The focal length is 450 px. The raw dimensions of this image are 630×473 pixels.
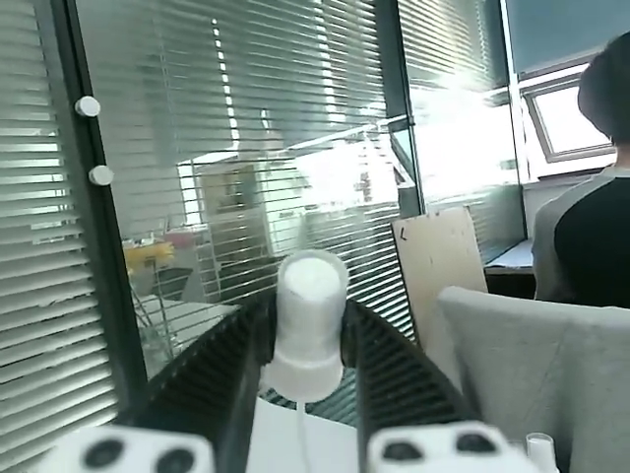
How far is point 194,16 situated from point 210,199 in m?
0.36

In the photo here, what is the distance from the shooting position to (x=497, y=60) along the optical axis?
6.933 feet

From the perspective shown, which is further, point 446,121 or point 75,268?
point 446,121

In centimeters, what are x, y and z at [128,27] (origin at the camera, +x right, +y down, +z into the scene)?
(-31.1, -34.9, 77.3)

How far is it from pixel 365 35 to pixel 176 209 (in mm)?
849

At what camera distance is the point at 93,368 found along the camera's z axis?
671mm

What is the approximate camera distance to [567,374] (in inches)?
18.70

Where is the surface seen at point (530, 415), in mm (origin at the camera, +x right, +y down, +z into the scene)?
(251, 210, 510)

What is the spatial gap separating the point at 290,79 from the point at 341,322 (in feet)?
3.36

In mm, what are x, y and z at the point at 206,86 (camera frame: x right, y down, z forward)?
(-204, -284, 885)

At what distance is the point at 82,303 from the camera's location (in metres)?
0.67

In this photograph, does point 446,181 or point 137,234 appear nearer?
point 137,234

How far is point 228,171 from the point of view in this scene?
90.9cm

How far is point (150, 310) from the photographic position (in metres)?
0.76

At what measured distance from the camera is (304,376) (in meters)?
0.14

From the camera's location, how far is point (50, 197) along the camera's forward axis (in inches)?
25.42

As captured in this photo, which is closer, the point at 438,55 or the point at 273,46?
the point at 273,46

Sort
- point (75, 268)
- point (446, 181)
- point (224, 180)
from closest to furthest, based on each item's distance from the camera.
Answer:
point (75, 268)
point (224, 180)
point (446, 181)

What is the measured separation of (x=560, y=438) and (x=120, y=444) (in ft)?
1.79

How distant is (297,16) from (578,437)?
1035mm

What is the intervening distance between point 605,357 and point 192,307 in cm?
63.4

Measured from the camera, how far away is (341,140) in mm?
1191

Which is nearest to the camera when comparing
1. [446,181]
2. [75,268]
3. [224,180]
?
[75,268]
